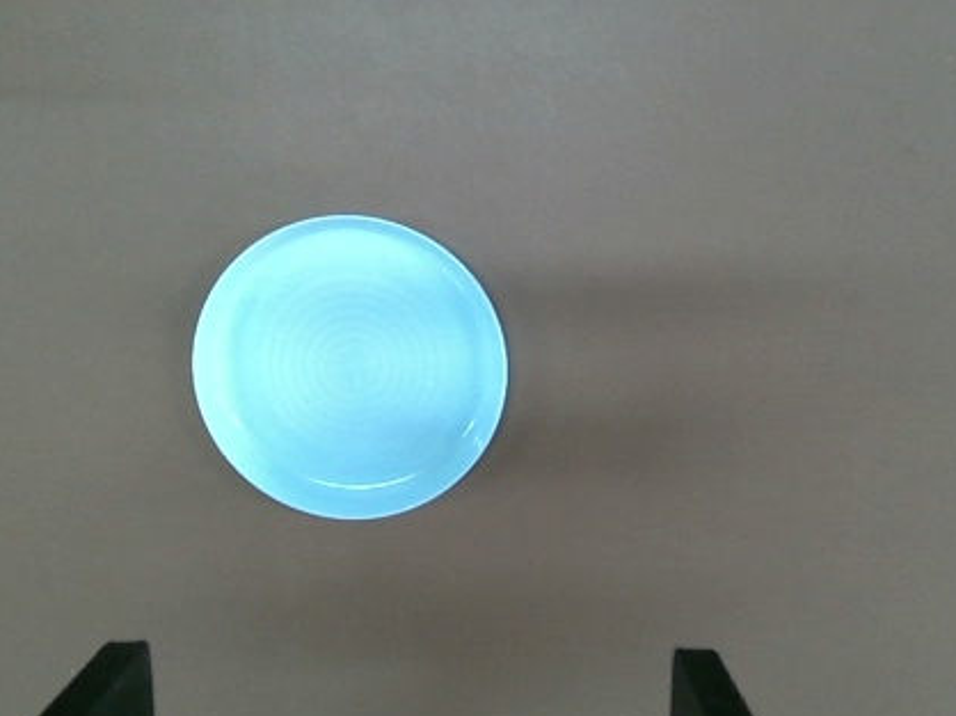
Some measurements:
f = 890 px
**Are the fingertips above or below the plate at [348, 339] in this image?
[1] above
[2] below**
2

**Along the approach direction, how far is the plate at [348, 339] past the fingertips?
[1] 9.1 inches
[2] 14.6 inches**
2

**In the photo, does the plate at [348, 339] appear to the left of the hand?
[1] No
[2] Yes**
2

